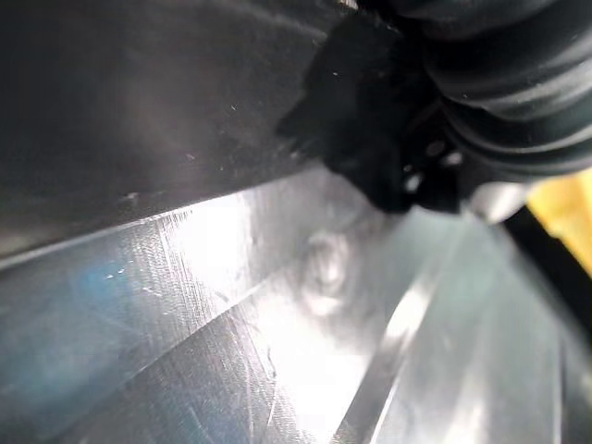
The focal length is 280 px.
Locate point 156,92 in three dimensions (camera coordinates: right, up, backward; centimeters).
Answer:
(-2.9, 2.7, -5.5)

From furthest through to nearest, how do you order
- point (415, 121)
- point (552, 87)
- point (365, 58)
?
point (415, 121) > point (365, 58) > point (552, 87)

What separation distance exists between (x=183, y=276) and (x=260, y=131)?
0.043 metres

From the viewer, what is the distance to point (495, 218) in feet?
0.315

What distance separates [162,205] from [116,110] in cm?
2.5

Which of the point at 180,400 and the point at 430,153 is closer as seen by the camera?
the point at 180,400

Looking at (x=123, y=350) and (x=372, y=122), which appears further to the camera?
(x=372, y=122)

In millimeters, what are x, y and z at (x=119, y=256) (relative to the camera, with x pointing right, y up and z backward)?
(-44, -6, -66)

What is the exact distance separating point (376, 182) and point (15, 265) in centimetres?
11.4

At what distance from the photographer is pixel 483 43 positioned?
0.185ft

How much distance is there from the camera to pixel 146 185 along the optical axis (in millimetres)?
68

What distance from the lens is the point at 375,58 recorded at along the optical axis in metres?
0.076

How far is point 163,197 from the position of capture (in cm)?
7.2

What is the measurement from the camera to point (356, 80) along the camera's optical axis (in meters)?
0.079

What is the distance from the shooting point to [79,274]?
2.43 inches

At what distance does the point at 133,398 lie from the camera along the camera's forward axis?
0.198 ft

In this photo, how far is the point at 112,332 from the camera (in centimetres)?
6.2

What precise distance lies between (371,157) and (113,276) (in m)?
0.096

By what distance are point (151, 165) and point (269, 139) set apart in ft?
0.103

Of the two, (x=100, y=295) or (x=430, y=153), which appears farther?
(x=430, y=153)

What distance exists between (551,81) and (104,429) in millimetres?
110

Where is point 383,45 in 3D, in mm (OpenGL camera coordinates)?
(21, 50, -74)

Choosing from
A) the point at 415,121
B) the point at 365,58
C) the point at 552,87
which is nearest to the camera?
the point at 552,87
